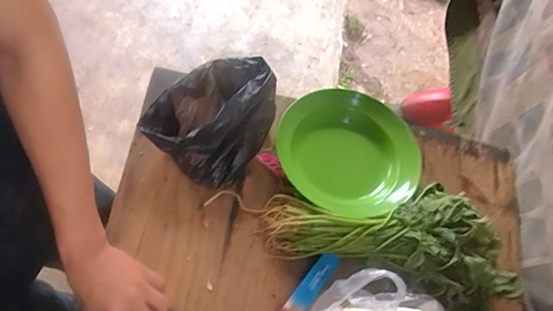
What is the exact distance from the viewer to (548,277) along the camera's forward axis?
2.315 ft

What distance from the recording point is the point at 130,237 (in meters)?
0.575

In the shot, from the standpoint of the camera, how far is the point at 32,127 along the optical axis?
383mm

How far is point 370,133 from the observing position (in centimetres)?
73.8

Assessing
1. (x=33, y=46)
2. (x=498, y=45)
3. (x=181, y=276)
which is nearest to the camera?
(x=33, y=46)

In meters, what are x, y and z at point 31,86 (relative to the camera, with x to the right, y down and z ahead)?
(-0.222, -0.064, 0.363)

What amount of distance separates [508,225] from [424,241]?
9.12 inches

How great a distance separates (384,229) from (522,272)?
0.258 meters

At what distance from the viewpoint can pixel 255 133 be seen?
2.127ft

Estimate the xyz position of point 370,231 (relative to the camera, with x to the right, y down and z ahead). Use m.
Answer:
(0.121, 0.106, 0.628)

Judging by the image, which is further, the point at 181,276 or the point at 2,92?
the point at 181,276

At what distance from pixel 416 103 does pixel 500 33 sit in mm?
220

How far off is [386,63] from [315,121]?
1284 millimetres

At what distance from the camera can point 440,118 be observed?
1104 millimetres

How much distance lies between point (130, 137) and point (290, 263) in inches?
42.76

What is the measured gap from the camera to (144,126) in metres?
0.586

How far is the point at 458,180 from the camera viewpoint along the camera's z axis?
78.7cm

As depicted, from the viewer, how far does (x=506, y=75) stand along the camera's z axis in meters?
0.947

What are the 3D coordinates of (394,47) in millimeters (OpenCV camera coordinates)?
(484, -460, 2086)

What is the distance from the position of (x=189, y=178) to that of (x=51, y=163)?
24.0 cm

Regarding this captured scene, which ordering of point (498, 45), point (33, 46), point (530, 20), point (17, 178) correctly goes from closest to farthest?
point (33, 46) < point (17, 178) < point (530, 20) < point (498, 45)

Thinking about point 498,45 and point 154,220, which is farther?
point 498,45
